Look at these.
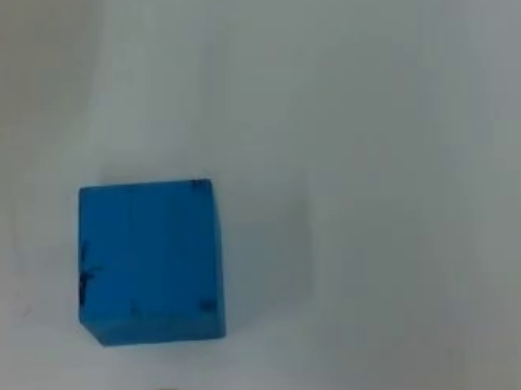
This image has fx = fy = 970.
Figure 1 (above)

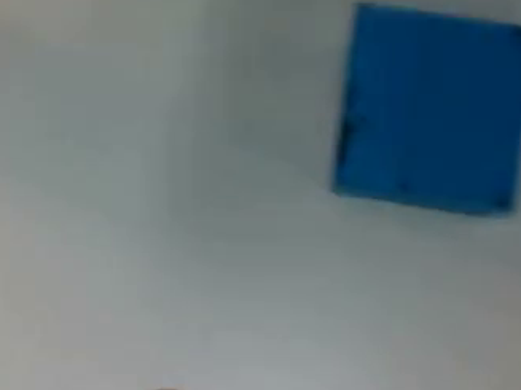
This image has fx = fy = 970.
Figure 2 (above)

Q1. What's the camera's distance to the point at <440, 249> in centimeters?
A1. The point at <440, 249> sits about 30.9 cm away.

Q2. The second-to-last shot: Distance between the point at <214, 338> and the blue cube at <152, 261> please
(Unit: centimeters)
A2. About 5.2 cm.

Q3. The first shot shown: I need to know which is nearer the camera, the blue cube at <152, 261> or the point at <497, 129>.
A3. The blue cube at <152, 261>.

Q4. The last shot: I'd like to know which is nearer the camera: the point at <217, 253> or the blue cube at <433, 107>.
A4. Looks like the blue cube at <433, 107>.

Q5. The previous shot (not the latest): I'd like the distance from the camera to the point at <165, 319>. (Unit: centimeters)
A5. Depth: 34.0 cm.

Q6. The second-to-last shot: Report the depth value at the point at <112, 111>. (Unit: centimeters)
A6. Its depth is about 41.5 cm.

